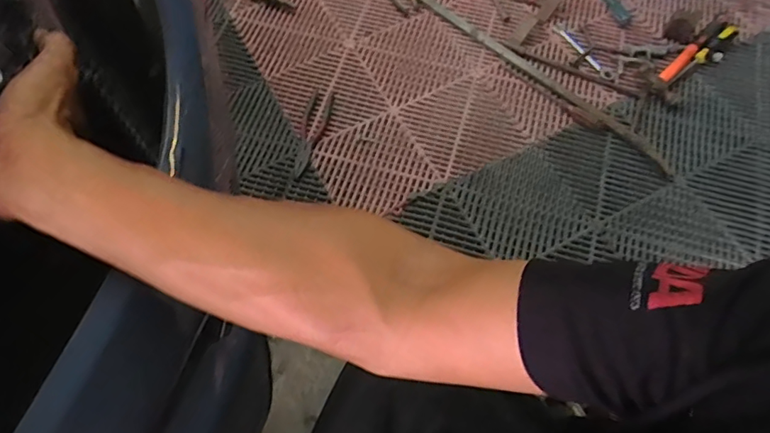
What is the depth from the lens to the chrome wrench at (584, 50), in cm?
112.3
